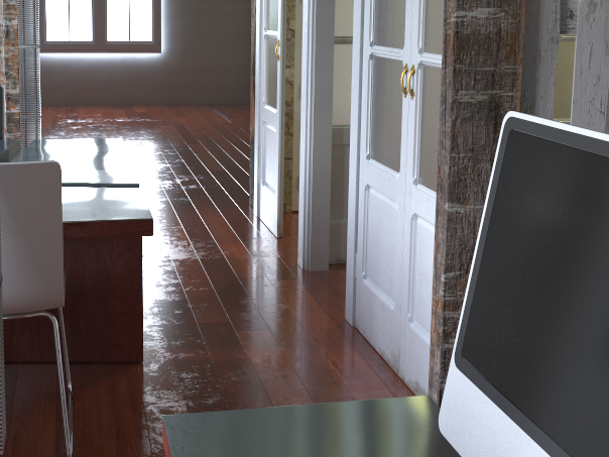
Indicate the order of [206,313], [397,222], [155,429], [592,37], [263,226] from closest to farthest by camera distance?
[592,37] → [155,429] → [397,222] → [206,313] → [263,226]

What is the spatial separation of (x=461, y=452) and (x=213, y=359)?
2.40 meters

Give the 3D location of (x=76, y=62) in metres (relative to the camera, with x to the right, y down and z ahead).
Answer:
(-2.94, -2.13, 11.21)

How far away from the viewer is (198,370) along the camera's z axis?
132 inches

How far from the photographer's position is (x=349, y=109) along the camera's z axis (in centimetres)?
456

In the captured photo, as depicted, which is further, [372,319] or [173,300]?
[173,300]

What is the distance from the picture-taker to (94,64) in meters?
11.3

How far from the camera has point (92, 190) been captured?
127 inches

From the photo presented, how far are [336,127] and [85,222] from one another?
79.6 inches

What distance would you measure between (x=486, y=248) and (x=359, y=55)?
8.37ft

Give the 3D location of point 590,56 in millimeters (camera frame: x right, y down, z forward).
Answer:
(708, -426, 2233)

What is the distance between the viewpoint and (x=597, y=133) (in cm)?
93

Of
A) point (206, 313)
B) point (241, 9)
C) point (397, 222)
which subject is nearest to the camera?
point (397, 222)

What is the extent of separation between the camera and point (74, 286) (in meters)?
3.30

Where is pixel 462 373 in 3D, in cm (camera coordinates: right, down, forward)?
(19, 18, 115)

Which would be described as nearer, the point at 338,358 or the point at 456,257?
the point at 456,257

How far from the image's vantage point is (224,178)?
271 inches

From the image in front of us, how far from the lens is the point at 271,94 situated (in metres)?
5.25

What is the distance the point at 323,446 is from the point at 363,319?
245cm

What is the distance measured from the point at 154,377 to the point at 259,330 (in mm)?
620

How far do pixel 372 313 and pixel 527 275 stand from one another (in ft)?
8.54

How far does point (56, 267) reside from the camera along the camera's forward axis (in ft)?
8.20

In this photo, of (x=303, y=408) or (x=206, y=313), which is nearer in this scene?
(x=303, y=408)
